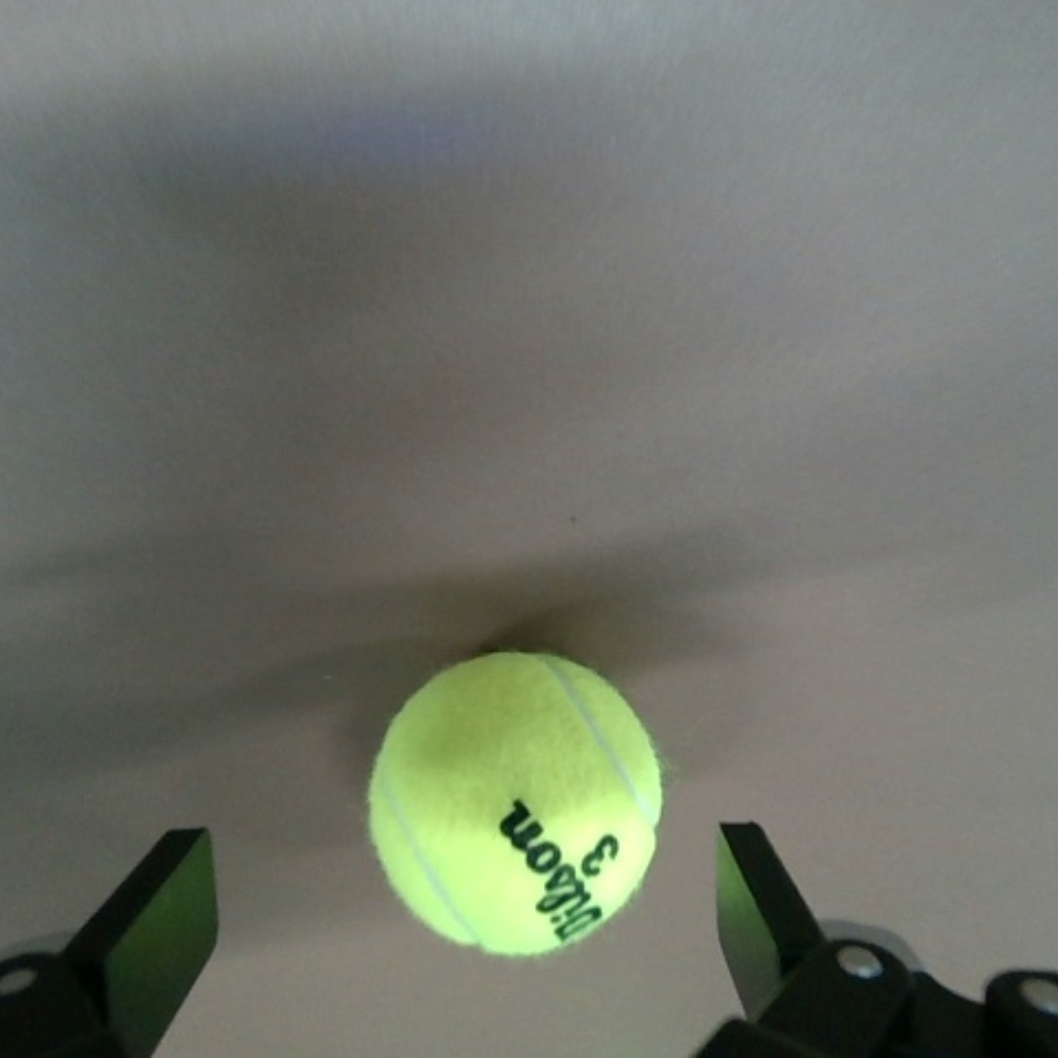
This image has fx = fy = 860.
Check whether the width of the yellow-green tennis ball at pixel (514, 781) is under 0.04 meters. No
